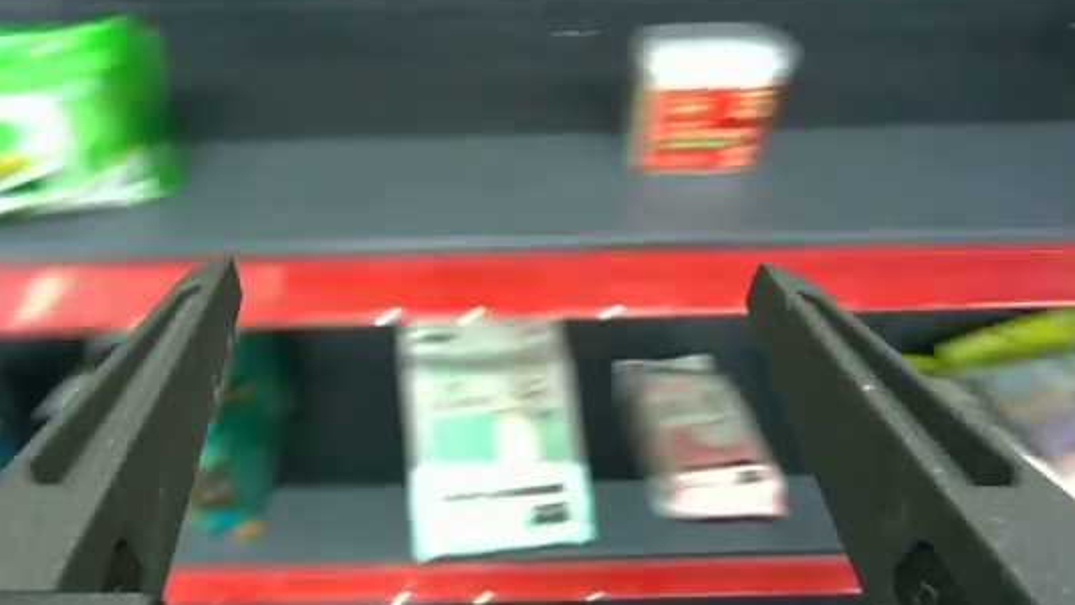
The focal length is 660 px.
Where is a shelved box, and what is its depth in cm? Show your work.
Location: (706, 97)
Edge pixels: (713, 23), (713, 172)
Span in pixels = 172 - 23 = 149 px
Real span: about 9.8 cm
Distance from the camera = focal length * real span / span in pixels = 660 * 9.8 / 149 = 43.4 cm
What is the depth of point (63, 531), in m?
0.074
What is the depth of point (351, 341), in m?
0.836
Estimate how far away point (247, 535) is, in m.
0.756
